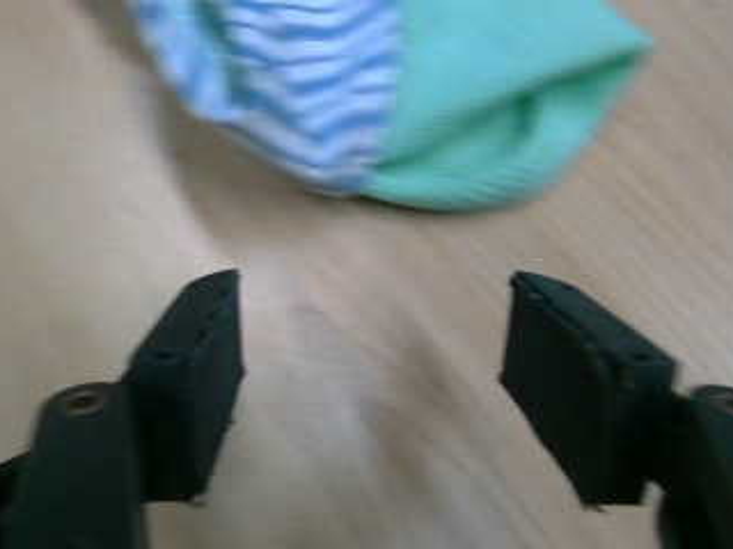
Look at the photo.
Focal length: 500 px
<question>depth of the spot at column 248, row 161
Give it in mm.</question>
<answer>It's about 136 millimeters away.</answer>
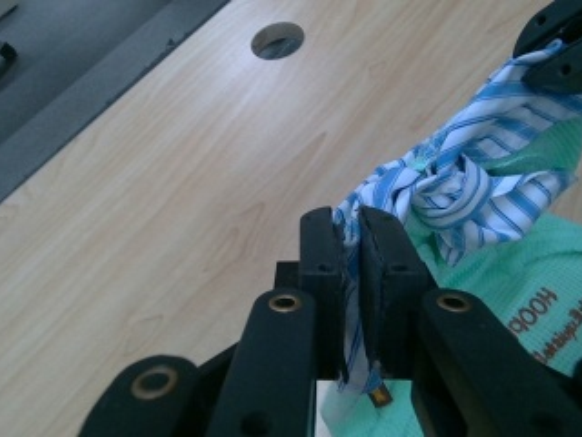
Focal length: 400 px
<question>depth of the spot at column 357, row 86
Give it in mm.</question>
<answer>It's about 308 millimeters away.</answer>
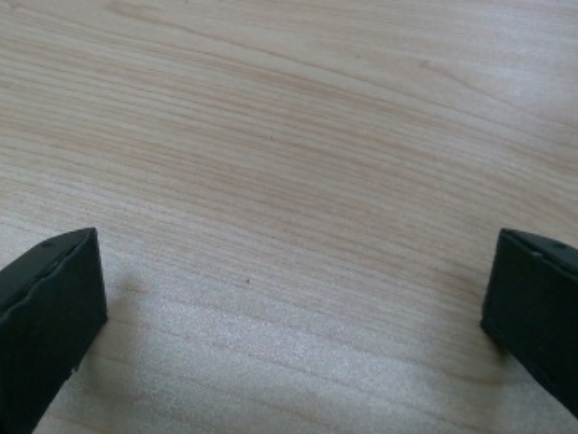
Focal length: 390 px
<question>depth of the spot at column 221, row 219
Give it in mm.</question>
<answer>It's about 104 millimeters away.</answer>
